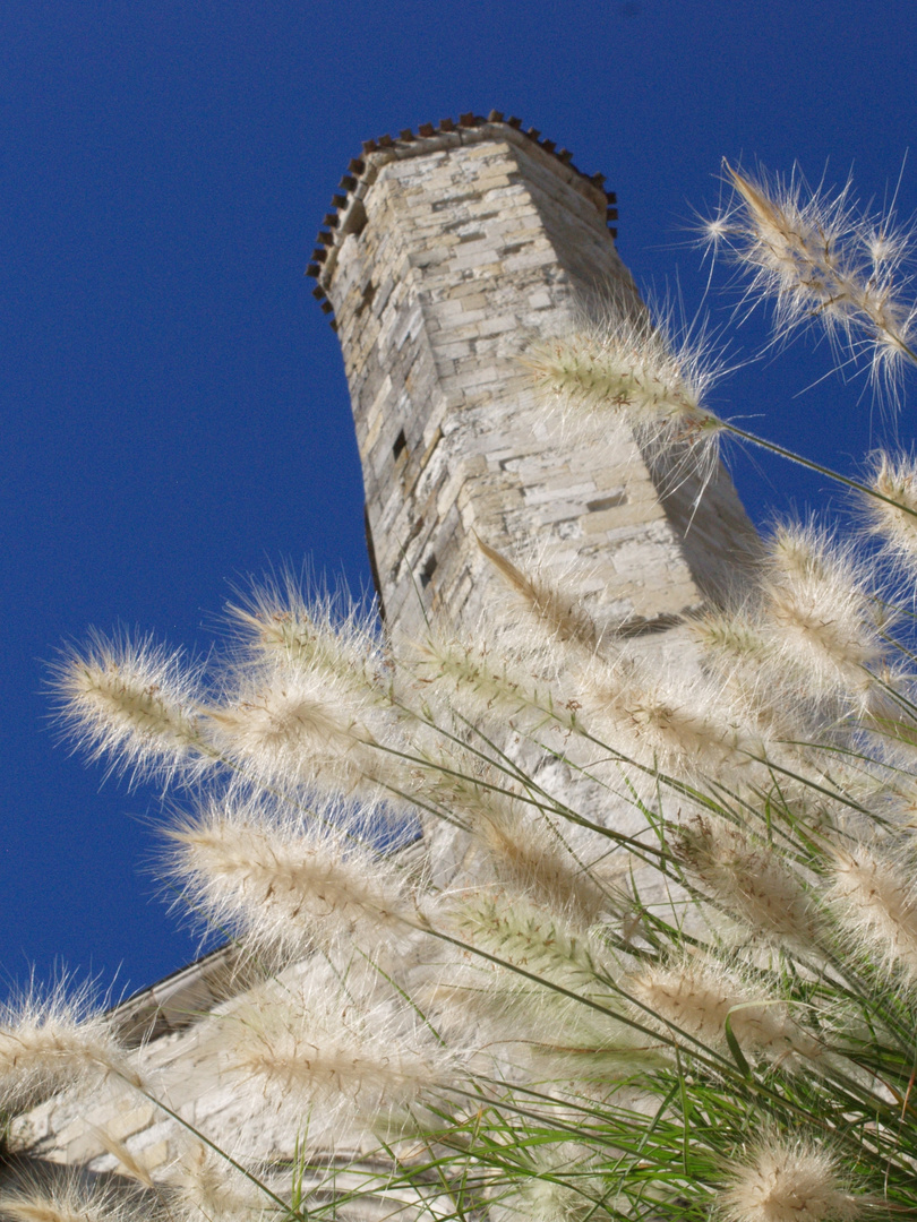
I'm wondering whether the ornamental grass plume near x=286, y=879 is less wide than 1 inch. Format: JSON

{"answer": false}

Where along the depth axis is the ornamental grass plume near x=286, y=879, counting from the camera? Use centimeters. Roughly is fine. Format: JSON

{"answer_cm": 67}

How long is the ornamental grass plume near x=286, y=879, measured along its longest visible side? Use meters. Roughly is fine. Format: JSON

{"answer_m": 0.10}

